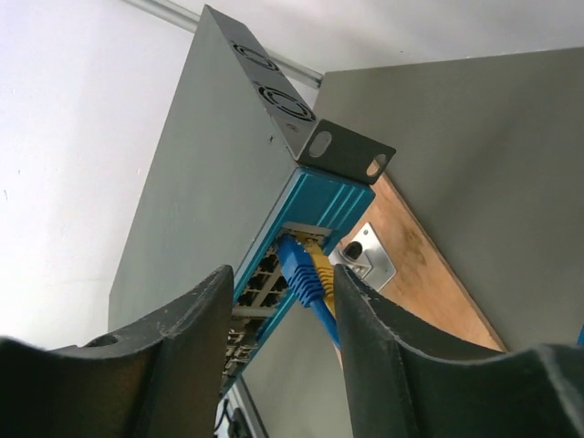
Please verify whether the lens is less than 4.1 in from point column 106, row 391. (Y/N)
Y
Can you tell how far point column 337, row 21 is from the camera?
around 19.4 in
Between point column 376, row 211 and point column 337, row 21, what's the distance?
around 10.7 in
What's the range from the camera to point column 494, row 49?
around 16.2 in
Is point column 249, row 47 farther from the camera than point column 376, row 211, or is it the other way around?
point column 376, row 211
